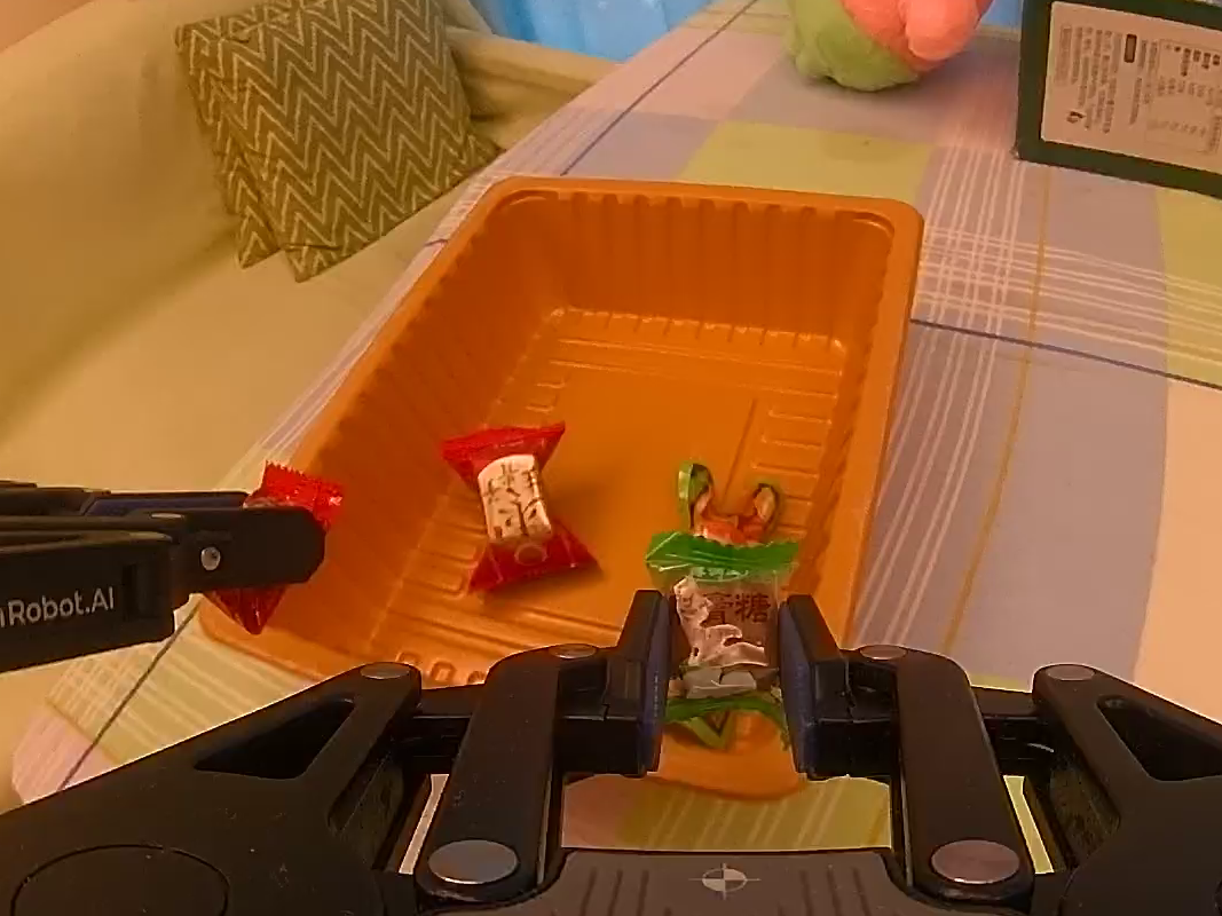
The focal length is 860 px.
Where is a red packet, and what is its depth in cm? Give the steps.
Location: (498, 463)
Opposite edges: (499, 429), (532, 579)
Apparent size = √((532 − 499)² + (579 − 429)²) = 154 px
True size ≈ 6.0 cm
Depth = focal length × true size ÷ apparent size = 860 × 6.0 ÷ 154 = 33.5 cm
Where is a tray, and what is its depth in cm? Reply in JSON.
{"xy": [727, 328], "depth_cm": 41.9}
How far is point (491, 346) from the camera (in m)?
0.399
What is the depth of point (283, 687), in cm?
29.9
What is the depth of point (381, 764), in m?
0.075
